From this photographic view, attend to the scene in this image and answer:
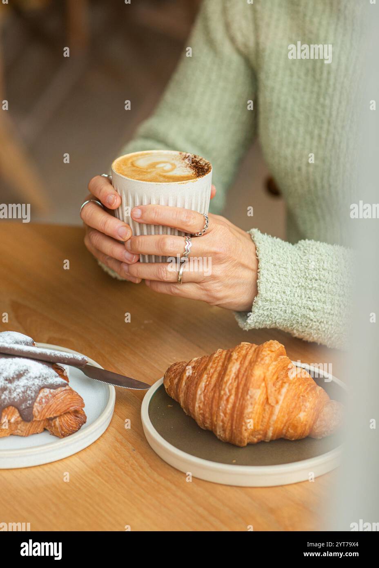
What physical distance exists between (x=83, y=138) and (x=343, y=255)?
2692 millimetres

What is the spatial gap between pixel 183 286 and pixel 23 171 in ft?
6.76

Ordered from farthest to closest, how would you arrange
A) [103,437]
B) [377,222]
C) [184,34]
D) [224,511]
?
[184,34], [103,437], [224,511], [377,222]

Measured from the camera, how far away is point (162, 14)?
4.30 meters

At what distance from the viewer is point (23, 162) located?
105 inches

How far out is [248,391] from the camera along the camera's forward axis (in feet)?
1.83

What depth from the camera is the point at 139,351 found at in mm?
773

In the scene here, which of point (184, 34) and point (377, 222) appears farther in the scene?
point (184, 34)

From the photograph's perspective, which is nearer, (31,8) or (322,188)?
(322,188)

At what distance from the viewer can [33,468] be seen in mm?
573

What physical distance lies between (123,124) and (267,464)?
298 cm

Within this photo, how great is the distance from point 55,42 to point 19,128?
1.00 meters

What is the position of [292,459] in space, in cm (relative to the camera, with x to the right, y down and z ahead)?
(9, 16, 56)

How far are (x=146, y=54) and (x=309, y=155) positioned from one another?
333cm

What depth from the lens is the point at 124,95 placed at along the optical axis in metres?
3.63

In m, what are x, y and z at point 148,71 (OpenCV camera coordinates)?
(-0.26, -1.35, 3.86)

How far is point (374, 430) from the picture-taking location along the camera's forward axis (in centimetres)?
25

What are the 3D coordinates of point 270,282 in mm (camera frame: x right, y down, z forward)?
(106, -2, 787)

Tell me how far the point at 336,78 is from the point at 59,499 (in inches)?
30.8

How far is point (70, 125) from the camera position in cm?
331

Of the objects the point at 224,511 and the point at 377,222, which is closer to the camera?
the point at 377,222

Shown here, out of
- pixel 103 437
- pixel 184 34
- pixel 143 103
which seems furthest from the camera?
pixel 184 34

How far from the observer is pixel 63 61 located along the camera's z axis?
3.83 m
